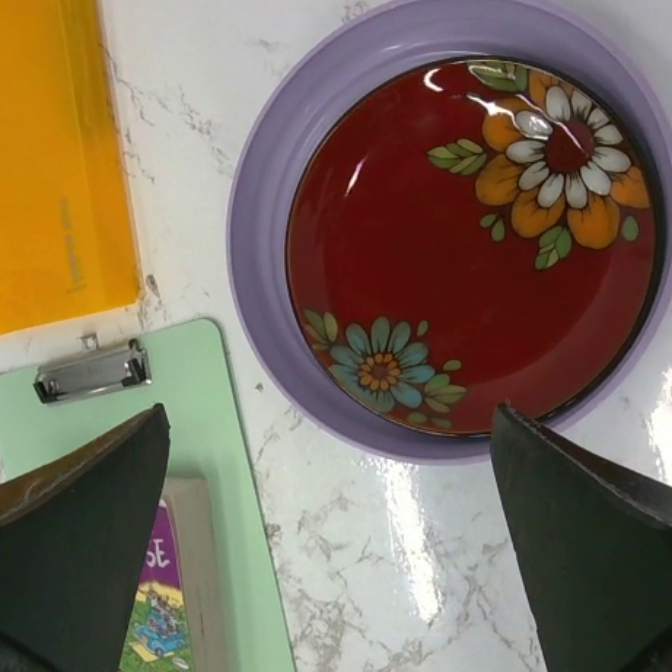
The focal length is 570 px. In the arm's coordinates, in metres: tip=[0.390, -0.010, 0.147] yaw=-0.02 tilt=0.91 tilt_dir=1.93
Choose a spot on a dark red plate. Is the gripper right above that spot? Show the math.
Dark red plate: at (475, 241)
Where the gripper would land: (445, 380)
Offset right in the picture ≈ 0.014 m
Offset up in the picture ≈ 0.061 m
Picture right, in the arm's axes = (cos(yaw), sin(yaw)) = (cos(-0.02), sin(-0.02)) = (1.000, -0.020)
Picture up, in the arm's axes = (-sin(yaw), cos(yaw)) = (0.020, 1.000)
Move = offset right · picture right + offset up · picture up = 0.014 · (1.000, -0.020) + 0.061 · (0.020, 1.000) = (0.015, 0.061) m
Target = tip + move = (0.390, -0.010) + (0.015, 0.061) = (0.405, 0.051) m
Distance to move = √(0.015² + 0.061²) = 0.063 m
Lined up (within 0.02 m)? 0.063 ≥ 0.02, so no
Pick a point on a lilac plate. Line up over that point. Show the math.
Lilac plate: at (411, 32)
Where the gripper would land: (445, 380)
Offset right in the picture ≈ -0.011 m
Offset up in the picture ≈ 0.151 m
Picture right, in the arm's axes = (cos(yaw), sin(yaw)) = (cos(-0.02), sin(-0.02)) = (1.000, -0.020)
Picture up, in the arm's axes = (-sin(yaw), cos(yaw)) = (0.020, 1.000)
Move = offset right · picture right + offset up · picture up = -0.011 · (1.000, -0.020) + 0.151 · (0.020, 1.000) = (-0.008, 0.151) m
Target = tip + move = (0.390, -0.010) + (-0.008, 0.151) = (0.382, 0.141) m
Distance to move = √((-0.008)² + 0.151²) = 0.151 m
Lined up to begin with (within 0.02 m)? 0.151 ≥ 0.02, so no
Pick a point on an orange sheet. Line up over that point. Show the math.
Orange sheet: at (6, 146)
Where the gripper would land: (445, 380)
Offset right in the picture ≈ -0.303 m
Offset up in the picture ≈ 0.147 m
Picture right, in the arm's axes = (cos(yaw), sin(yaw)) = (cos(-0.02), sin(-0.02)) = (1.000, -0.020)
Picture up, in the arm's axes = (-sin(yaw), cos(yaw)) = (0.020, 1.000)
Move = offset right · picture right + offset up · picture up = -0.303 · (1.000, -0.020) + 0.147 · (0.020, 1.000) = (-0.300, 0.153) m
Target = tip + move = (0.390, -0.010) + (-0.300, 0.153) = (0.090, 0.143) m
Distance to move = √((-0.300)² + 0.153²) = 0.337 m
Lined up to begin with (within 0.02 m)? 0.337 ≥ 0.02, so no
